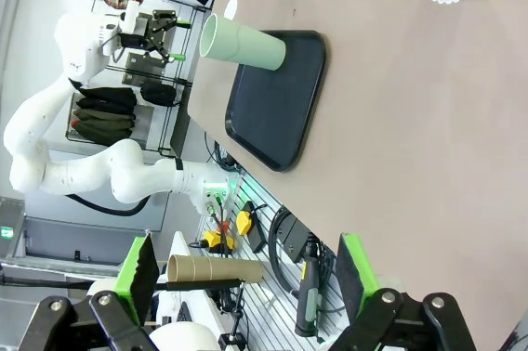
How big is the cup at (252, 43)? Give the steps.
Real size ≈ 17.3 cm
Endpoints: (202, 34), (286, 50)
Size in the image = sqrt((286 - 202)^2 + (50 - 34)^2) = 86 px
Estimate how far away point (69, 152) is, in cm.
425.1
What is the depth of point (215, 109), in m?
0.970
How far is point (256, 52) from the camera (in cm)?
62.3
